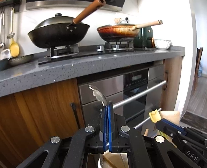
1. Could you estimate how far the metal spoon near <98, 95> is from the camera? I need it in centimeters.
From the lens, the metal spoon near <98, 95> is about 11.9 cm away.
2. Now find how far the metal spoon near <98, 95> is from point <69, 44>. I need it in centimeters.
Point <69, 44> and the metal spoon near <98, 95> sit about 49.8 cm from each other.
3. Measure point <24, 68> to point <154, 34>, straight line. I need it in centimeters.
The real-world distance between point <24, 68> and point <154, 34> is approximately 123.8 cm.
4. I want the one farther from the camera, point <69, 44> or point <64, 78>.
As for point <69, 44> and point <64, 78>, the farther away is point <69, 44>.
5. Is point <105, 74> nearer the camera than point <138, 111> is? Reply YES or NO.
YES.
